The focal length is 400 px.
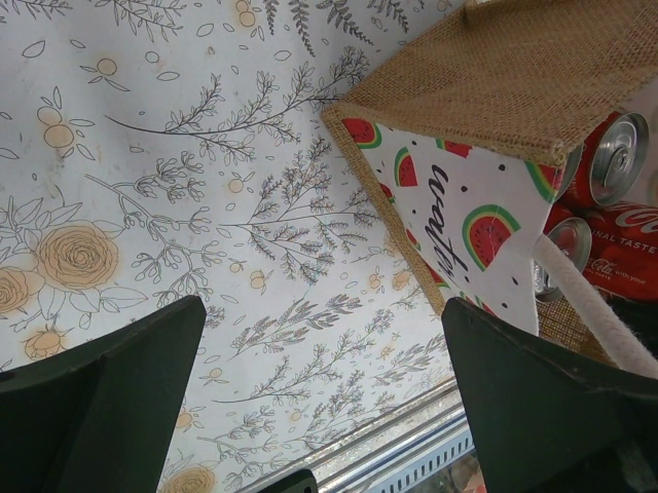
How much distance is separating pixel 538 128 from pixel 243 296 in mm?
202

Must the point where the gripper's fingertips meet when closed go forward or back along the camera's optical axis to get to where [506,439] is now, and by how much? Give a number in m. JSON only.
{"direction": "back", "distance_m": 0.051}

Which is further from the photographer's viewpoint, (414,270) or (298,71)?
(414,270)

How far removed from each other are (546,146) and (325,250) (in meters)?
0.175

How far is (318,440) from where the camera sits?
35.9cm

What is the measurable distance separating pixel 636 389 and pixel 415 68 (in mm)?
233

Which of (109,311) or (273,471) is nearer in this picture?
(109,311)

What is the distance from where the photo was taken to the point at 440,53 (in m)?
0.253

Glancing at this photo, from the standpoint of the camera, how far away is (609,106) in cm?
15.2

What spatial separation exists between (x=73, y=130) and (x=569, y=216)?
0.271 metres

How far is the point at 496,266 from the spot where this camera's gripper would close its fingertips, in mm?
97

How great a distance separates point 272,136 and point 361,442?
0.988 ft

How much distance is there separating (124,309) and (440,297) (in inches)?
10.12

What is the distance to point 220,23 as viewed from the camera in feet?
0.702

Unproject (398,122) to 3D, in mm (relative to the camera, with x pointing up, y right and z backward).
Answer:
(68, 36, -211)

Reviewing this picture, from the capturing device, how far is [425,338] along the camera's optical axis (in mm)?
380

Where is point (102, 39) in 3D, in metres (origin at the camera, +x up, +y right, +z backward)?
(0.104, -0.112, -0.193)

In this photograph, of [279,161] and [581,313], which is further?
[279,161]

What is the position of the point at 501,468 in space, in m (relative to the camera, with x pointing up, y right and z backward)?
(-0.056, 0.044, -0.101)

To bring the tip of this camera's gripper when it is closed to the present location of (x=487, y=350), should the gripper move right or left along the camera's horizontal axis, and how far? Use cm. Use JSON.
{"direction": "right", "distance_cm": 4.7}

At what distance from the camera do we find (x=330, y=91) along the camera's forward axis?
256 mm

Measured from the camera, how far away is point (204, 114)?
22.5 centimetres

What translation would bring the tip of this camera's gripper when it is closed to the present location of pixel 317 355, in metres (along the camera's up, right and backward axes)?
(-0.066, -0.007, -0.175)

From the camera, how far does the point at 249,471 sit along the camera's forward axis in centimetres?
33.3

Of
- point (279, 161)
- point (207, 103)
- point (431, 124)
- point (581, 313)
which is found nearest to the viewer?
point (581, 313)

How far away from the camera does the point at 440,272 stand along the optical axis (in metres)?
0.280

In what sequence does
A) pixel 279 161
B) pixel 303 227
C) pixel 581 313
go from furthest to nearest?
1. pixel 303 227
2. pixel 279 161
3. pixel 581 313
